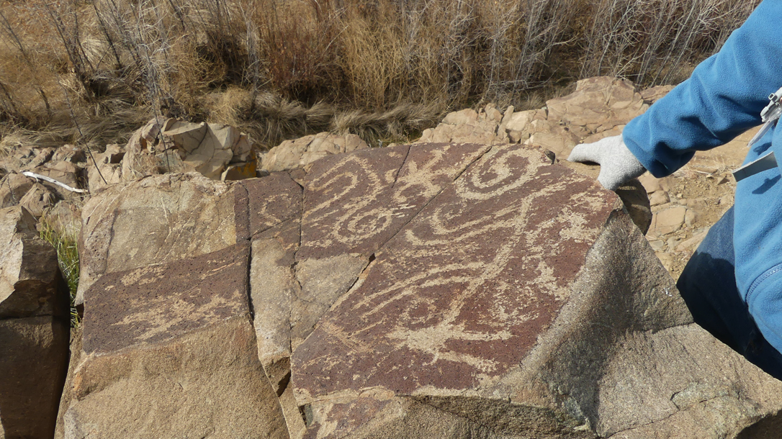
closest to cam between the white knitted glove near (609, 160) and the fallen white stick near (53, 181)? -> Pretty sure it's the white knitted glove.
Would you mind estimating how wide the white knitted glove near (609, 160) is, in centimeters? -> 10 centimeters
